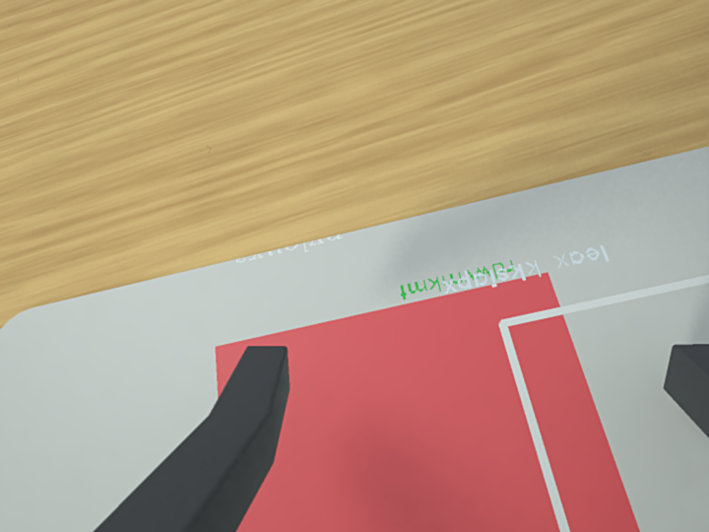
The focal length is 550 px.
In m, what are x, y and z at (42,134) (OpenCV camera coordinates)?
(-0.118, -0.050, 0.209)

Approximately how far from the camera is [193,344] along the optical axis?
0.160 meters

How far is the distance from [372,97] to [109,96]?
10.3cm

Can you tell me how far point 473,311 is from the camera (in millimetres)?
149

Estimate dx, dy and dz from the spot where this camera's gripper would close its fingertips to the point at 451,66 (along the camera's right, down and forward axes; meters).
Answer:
(0.005, -0.090, 0.062)

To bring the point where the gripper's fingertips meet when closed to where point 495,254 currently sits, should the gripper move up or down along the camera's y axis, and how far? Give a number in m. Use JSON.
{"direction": "up", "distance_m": 0.026}

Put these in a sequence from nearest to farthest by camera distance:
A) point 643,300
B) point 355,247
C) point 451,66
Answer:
point 643,300
point 355,247
point 451,66

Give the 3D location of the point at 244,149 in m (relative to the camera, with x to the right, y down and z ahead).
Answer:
(-0.037, -0.040, 0.188)

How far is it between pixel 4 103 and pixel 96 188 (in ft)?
0.222

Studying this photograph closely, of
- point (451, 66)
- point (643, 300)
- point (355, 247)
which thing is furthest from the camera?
point (451, 66)

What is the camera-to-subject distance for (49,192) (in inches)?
7.71

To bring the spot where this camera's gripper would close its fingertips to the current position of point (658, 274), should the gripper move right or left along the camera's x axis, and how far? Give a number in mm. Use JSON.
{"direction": "right", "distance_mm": 52}

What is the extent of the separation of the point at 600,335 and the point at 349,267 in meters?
0.069

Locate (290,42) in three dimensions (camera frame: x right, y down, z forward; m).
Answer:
(-0.024, -0.083, 0.205)

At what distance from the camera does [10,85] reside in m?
0.224

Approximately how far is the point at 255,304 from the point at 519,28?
0.419 ft

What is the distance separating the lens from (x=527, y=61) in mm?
181

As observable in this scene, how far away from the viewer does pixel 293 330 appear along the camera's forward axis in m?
0.156

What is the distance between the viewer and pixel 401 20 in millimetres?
199

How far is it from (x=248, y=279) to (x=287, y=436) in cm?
4.8

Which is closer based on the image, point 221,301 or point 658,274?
point 658,274

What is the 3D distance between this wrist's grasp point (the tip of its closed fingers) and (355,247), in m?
0.056

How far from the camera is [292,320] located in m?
0.157

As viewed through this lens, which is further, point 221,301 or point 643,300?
point 221,301

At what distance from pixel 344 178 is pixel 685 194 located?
0.319 feet

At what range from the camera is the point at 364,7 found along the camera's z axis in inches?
8.07

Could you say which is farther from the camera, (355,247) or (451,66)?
(451,66)
